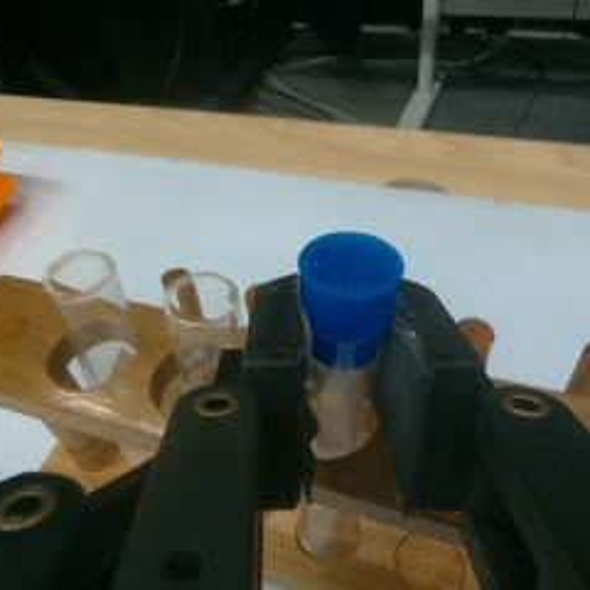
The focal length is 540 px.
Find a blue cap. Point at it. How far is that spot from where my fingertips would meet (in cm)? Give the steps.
Where the fingertips would meet: pixel (328, 335), depth: about 11.2 cm
Blue cap: pixel (350, 264), depth: about 7.4 cm
Ahead = object depth - fingertip depth = 7.4 - 11.2 = -3.8 cm
Right of the fingertips: about 0.0 cm
Down from the fingertips: about -1.3 cm
Total distance = sqrt(ahead^2 + right^2 + down^2) = sqrt((-3.8)^2 + 0.0^2 + (-1.3)^2) = 4.0 cm
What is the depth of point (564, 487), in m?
0.055
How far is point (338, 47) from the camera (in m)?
1.637
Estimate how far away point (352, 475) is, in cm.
8.8
